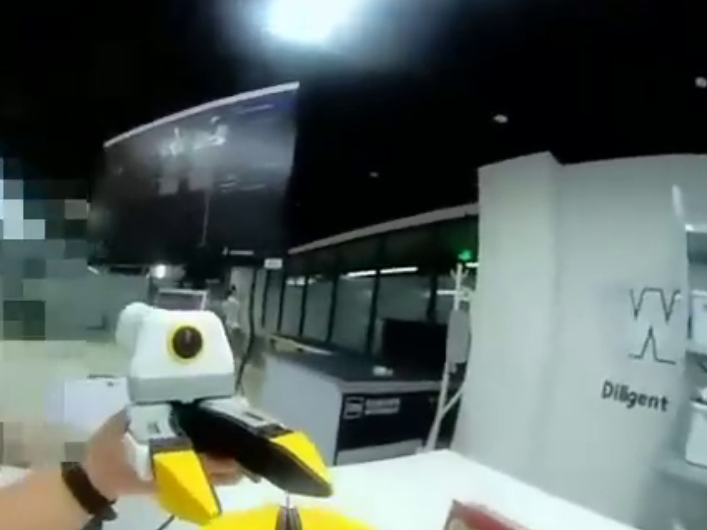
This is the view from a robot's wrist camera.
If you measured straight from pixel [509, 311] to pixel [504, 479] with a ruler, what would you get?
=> 178 centimetres
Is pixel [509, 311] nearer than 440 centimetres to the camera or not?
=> yes
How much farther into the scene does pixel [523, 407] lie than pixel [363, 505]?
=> 155 centimetres
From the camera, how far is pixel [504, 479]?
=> 76 centimetres
